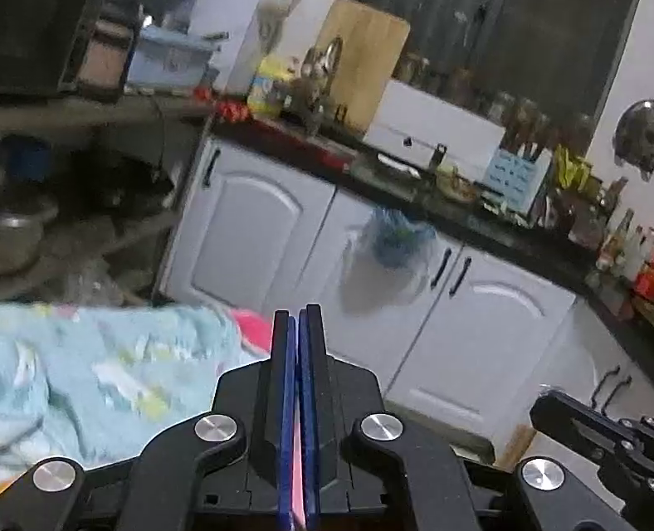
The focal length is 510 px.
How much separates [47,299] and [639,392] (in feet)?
4.410

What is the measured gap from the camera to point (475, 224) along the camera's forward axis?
1.524 m

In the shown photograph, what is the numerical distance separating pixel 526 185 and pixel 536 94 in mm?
392

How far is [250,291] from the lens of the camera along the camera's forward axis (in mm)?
1631

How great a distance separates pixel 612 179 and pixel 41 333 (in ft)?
6.649

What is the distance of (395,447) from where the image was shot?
77 mm

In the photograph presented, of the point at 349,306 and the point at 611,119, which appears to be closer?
the point at 349,306

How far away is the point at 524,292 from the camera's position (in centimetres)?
148.0

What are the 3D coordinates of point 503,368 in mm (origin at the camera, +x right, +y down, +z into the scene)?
(569, 341, 1566)

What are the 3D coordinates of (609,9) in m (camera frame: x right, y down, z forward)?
(1.240, -1.044, 1.748)

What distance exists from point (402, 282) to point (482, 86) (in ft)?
3.043

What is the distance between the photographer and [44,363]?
1.587ft

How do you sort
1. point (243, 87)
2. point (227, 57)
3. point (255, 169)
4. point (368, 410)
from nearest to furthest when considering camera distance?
1. point (368, 410)
2. point (255, 169)
3. point (227, 57)
4. point (243, 87)

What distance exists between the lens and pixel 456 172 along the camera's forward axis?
70.92 inches

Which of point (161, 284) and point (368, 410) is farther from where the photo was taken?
point (161, 284)

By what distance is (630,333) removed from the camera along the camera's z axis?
1.092 metres

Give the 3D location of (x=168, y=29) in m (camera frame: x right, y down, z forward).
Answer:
(-0.402, -0.601, 1.167)

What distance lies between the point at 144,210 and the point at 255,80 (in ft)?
2.649

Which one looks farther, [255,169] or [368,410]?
[255,169]

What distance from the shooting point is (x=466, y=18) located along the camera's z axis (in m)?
1.922

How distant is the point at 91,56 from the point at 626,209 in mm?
1949

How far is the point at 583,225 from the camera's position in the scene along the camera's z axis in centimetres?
179.8

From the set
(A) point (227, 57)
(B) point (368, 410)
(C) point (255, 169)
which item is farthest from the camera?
(A) point (227, 57)
